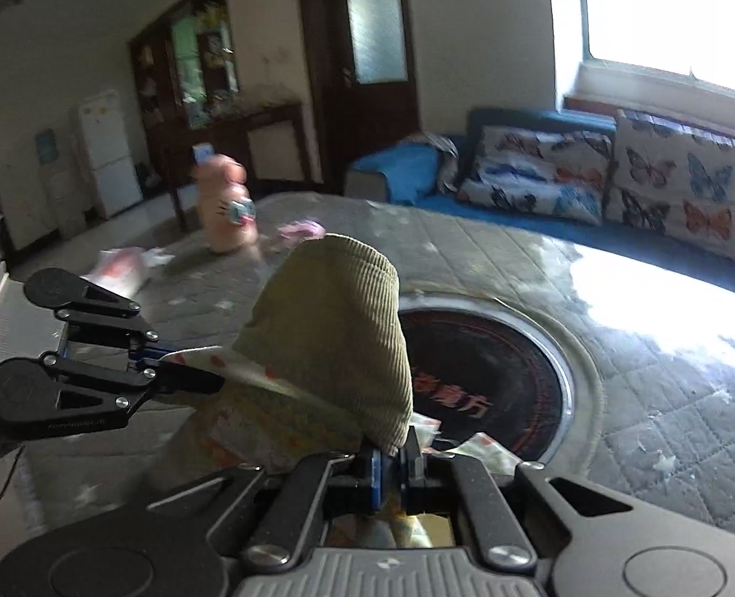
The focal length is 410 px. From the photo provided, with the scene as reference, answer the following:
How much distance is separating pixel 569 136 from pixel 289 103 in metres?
1.979

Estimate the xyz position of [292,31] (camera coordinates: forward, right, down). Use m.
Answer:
(2.370, -0.535, -1.871)

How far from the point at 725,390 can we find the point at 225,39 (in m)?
4.035

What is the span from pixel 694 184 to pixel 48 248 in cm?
558.4

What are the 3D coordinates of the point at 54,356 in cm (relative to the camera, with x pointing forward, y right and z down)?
(18.8, -18.7, 2.9)

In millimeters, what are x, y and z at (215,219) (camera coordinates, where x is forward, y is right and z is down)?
(613, -242, -128)

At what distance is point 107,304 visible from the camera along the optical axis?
0.237 metres

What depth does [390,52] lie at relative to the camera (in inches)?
94.04

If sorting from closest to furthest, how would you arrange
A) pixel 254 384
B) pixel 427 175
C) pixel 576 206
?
1. pixel 254 384
2. pixel 576 206
3. pixel 427 175

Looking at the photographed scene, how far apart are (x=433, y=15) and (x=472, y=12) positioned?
8.69 inches

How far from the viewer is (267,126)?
2889 millimetres

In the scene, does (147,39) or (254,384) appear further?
(147,39)

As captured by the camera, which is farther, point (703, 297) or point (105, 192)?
point (105, 192)

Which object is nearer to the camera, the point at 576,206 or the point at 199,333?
the point at 199,333

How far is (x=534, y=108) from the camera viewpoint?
5.664 ft

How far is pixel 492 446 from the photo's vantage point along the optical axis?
27.1 cm

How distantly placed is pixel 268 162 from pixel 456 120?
5.541 ft

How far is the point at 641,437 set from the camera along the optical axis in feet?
0.823

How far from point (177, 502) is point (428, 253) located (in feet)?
1.659

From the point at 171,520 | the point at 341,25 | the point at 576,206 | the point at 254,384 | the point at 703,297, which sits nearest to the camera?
the point at 171,520

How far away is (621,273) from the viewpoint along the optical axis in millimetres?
461

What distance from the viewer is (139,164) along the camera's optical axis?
13.991 feet

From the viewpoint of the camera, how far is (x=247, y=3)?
96.09 inches
